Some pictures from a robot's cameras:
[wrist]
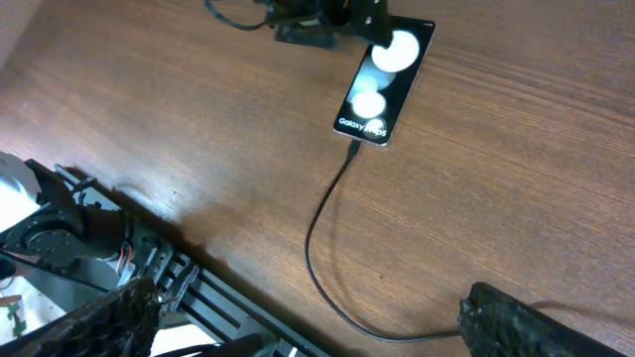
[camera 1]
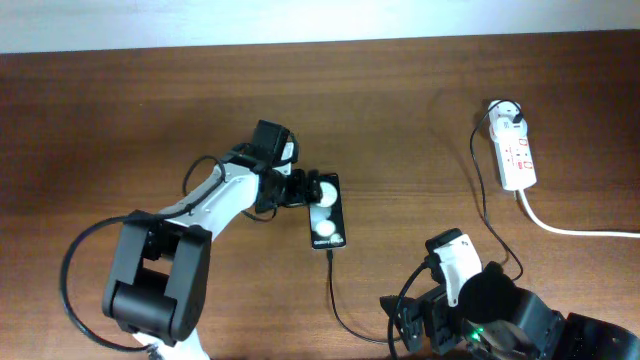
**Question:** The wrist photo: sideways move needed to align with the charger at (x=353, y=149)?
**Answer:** Right by 4.4 cm.

